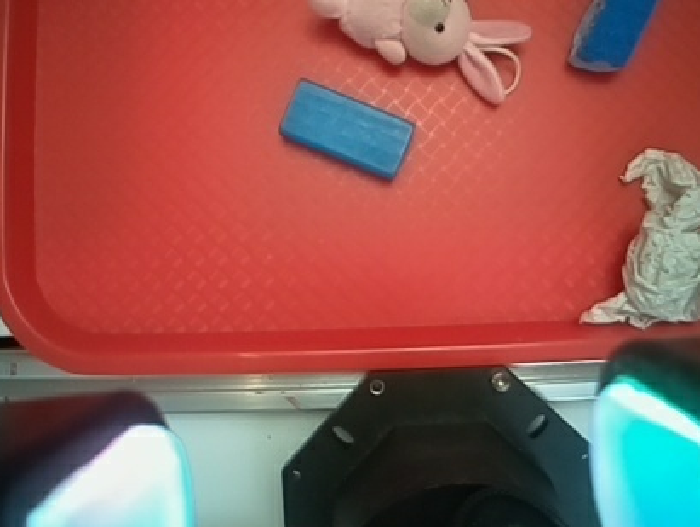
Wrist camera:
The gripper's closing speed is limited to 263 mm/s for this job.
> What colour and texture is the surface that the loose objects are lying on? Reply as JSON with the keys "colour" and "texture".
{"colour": "red", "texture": "embossed crosshatch pattern"}
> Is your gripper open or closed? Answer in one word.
Open
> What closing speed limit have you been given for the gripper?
The gripper's closing speed is limited to 263 mm/s.
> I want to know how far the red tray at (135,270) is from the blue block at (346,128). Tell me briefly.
~0.133 m
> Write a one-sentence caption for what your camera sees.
A pink toy rabbit, two blue pieces and some crumpled paper lie in view of a robot's gripper.
